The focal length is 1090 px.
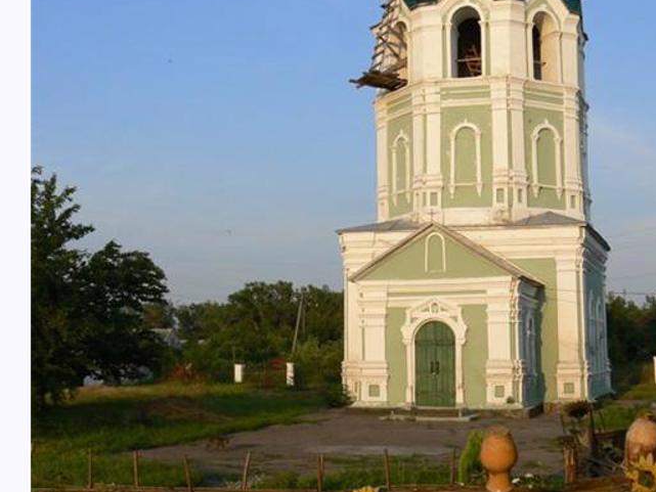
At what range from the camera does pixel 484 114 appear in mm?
25101

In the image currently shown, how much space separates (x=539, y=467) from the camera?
1304 cm

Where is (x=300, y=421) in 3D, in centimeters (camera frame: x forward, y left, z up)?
(2015, 49, -317)

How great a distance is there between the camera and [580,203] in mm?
25761

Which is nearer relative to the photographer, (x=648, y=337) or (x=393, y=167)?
(x=393, y=167)

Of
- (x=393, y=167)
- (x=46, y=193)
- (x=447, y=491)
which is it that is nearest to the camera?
(x=447, y=491)

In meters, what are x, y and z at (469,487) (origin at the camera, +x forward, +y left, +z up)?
(6.10, -0.78, -1.33)

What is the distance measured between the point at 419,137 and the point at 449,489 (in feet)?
65.1

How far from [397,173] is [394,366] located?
5.47m

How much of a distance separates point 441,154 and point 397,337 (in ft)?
15.1

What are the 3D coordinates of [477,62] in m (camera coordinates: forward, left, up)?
(26.12, -3.63, 4.45)

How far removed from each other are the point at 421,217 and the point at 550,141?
3624 millimetres

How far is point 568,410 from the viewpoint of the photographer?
11.1m

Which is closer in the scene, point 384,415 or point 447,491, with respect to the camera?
point 447,491

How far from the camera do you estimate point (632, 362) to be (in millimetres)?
36462

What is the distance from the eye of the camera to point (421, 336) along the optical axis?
2337 centimetres

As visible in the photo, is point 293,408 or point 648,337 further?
point 648,337

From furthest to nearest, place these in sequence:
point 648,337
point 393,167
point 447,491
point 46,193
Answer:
point 648,337
point 393,167
point 46,193
point 447,491

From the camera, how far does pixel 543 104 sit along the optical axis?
25.5 m

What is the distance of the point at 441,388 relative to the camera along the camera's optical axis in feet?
76.0

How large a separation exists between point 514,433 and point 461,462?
1081 cm

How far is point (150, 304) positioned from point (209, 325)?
36.7ft

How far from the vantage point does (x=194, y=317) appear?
2806 cm
